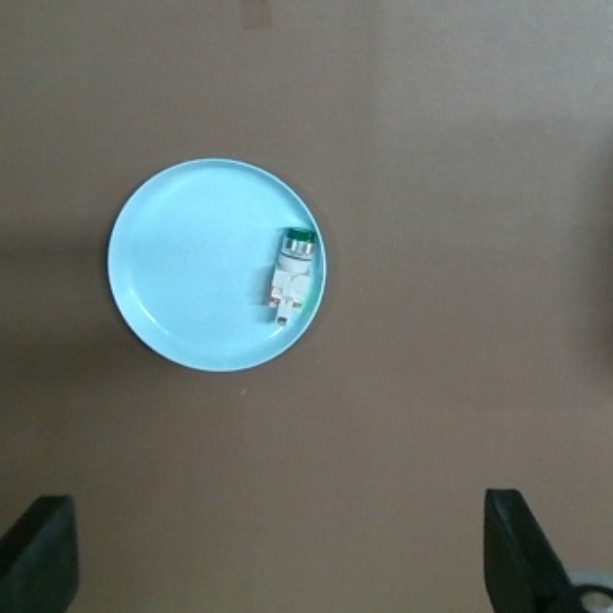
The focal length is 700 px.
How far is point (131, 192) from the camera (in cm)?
59.1
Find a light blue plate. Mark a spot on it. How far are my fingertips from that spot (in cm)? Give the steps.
Where the fingertips would meet: pixel (284, 508), depth ≈ 16.4 cm
Light blue plate: pixel (197, 235), depth ≈ 59.7 cm
Ahead = object depth − fingertip depth = 59.7 − 16.4 = 43.3 cm
Right of the fingertips ≈ -10.2 cm
Down from the fingertips ≈ -7.2 cm
Total distance = √(ahead² + right² + down²) = √(43.3² + (-10.2)² + (-7.2)²) = 45.1 cm
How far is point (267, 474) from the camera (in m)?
0.642
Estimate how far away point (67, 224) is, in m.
0.596
